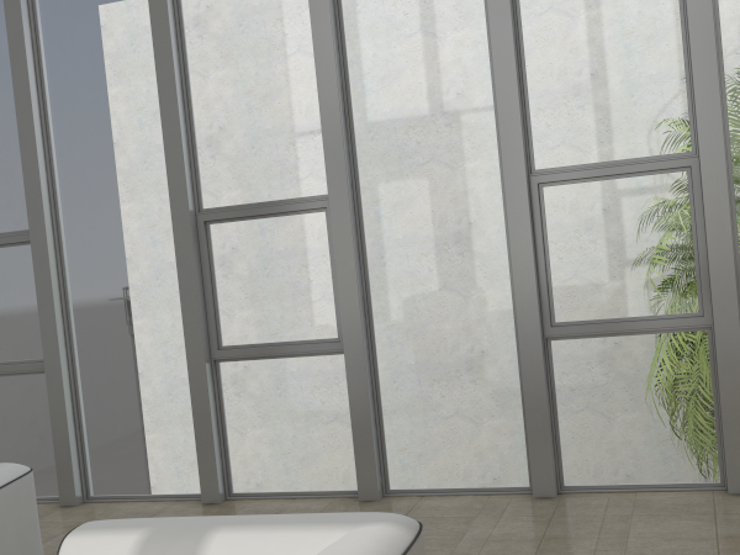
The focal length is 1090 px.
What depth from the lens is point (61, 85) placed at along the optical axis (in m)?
6.23

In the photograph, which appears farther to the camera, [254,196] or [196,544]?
[254,196]

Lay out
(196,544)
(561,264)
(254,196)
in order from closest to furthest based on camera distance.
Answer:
(196,544), (561,264), (254,196)

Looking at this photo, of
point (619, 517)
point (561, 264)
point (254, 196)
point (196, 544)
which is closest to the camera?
point (196, 544)

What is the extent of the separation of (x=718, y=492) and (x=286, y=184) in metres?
2.67

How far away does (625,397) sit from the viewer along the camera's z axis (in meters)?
5.48

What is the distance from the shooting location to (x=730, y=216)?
5.19m

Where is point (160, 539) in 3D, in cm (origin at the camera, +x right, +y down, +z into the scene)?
(-52, 65, 267)

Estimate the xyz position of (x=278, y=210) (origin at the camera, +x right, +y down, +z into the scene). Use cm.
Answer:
(-50, -36, 588)

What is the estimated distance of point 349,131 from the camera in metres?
5.76

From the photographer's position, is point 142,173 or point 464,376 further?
point 142,173

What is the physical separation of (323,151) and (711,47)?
6.34ft

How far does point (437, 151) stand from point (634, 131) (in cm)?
97

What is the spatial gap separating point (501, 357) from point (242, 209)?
5.25ft

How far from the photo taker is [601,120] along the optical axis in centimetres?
543

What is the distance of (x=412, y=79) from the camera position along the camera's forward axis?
567 centimetres

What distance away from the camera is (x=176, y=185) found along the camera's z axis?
5.94 metres

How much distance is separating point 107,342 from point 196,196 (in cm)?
102

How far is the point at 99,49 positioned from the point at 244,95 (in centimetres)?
94

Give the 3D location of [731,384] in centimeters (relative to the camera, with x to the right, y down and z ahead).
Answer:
(169, 50, 523)

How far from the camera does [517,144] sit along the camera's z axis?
5.43m

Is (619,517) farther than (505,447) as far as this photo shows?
No

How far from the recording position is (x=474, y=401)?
5685 millimetres
